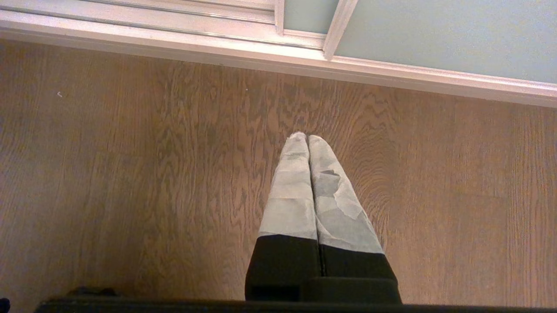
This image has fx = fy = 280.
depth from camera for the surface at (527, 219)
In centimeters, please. around 66 centimeters
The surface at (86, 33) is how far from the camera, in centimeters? around 56 centimeters
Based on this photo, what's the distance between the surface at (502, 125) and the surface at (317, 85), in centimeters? around 46 centimeters
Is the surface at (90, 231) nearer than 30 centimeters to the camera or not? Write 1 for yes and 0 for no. 0
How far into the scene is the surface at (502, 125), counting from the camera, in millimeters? around 660 millimeters
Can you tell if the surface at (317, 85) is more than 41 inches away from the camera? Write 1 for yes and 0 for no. 0
